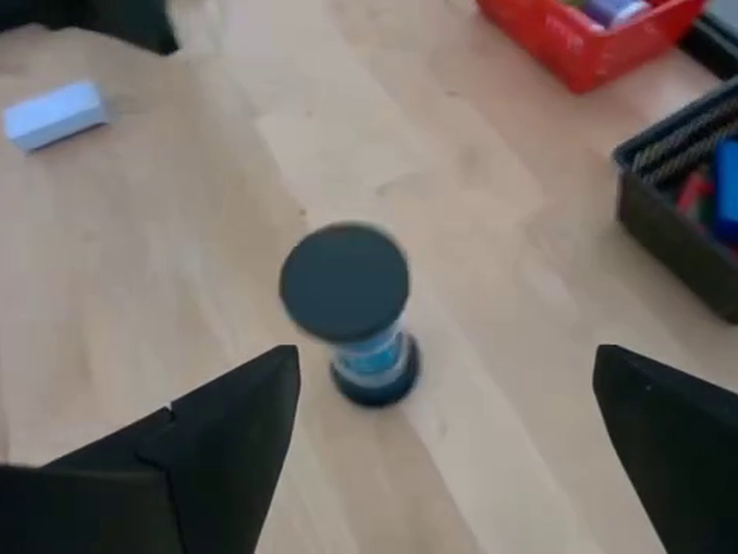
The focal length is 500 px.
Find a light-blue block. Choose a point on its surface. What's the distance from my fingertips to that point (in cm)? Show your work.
Where the fingertips would meet: pixel (445, 365), depth ≈ 10.9 cm
Light-blue block: pixel (68, 110), depth ≈ 34.3 cm
Forward = object depth - fingertip depth = 34.3 - 10.9 = 23.4 cm
Right of the fingertips ≈ -23.9 cm
Down from the fingertips ≈ -13.6 cm
Distance = √(forward² + right² + down²) = √(23.4² + (-23.9)² + (-13.6)²) = 36.1 cm
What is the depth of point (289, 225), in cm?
30.6
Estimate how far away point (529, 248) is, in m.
0.289
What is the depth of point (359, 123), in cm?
34.2
